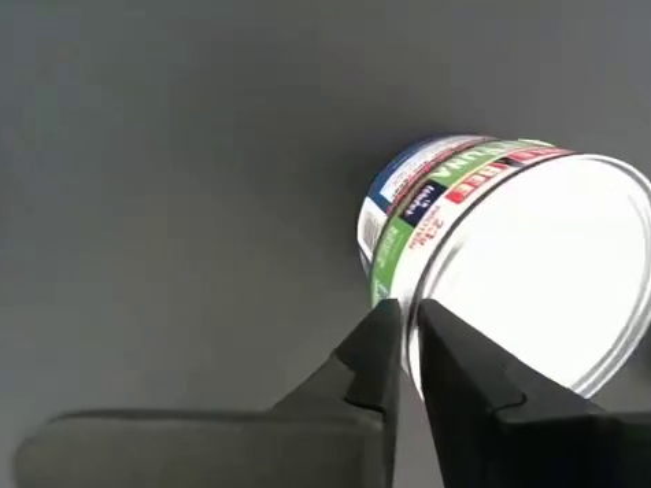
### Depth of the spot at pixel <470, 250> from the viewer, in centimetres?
10.5 centimetres

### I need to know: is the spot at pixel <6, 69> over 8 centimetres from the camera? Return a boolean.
true

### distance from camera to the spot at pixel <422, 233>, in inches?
4.4 inches

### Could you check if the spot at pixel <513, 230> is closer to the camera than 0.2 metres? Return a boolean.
true

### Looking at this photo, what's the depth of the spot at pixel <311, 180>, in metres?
0.170 metres

